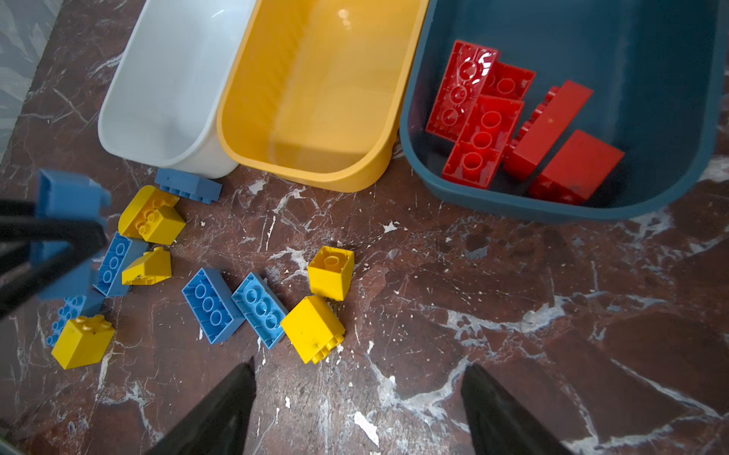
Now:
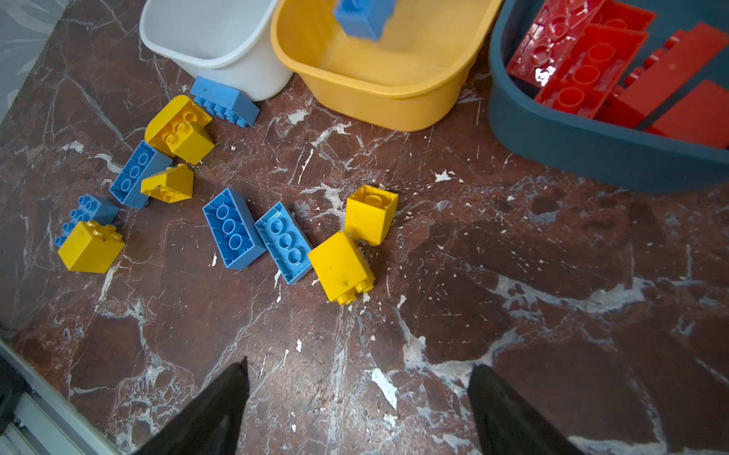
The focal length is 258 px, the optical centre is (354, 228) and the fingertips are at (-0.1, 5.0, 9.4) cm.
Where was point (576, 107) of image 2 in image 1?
[478, 170]
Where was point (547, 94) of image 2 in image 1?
[455, 160]
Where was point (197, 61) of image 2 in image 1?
[157, 162]
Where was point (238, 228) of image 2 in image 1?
[216, 304]
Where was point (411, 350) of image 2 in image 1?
[384, 390]
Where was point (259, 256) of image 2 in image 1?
[239, 325]
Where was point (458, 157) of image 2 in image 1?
[400, 207]
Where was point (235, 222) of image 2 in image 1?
[213, 299]
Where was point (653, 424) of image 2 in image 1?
[585, 421]
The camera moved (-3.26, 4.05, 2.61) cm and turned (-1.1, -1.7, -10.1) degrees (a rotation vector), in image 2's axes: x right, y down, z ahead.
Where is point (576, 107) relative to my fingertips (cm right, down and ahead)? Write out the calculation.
In image 1: (478, 170)
Lens distortion: small
Without the rotation = (478, 170) rotated by (1.1, 1.7, 10.1) degrees = (497, 188)
Shift in y = 188 - 107 = 81 px
Pixels from centre = 188 - 228 = -40 px
Depth = (focal length * move down - pixels from centre * move ahead) / shift = (258 * 4.05 - (-40) * 2.61) / 81 = (1044.9 - (-104.4)) / 81 = 1149.3 / 81 = 14.2 cm
Right of the camera: about 12.3 cm
Down from the camera: about -6.2 cm
From the fingertips = (right, down, depth) - fingertips = (12.3, -6.2, 14.2) - (-0.1, 5.0, 9.4) = (12.4, -11.2, 4.8) cm
Between the fingers? no
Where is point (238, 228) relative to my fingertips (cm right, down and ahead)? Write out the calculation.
In image 1: (216, 304)
Lens distortion: small, but non-square pixels can throw off triangulation
Estimated depth: about 22.9 cm
Right of the camera = (x - centre x) * depth / focal length = (238 - 354) * 22.9 / 258 = -10.3 cm
Down from the camera = (y - centre y) * depth / focal length = (228 - 228) * 22.9 / 258 = 0.0 cm
From the fingertips = (right, down, depth) - fingertips = (-10.3, 0.0, 22.9) - (-0.1, 5.0, 9.4) = (-10.2, -5.0, 13.5) cm
Between the fingers? no
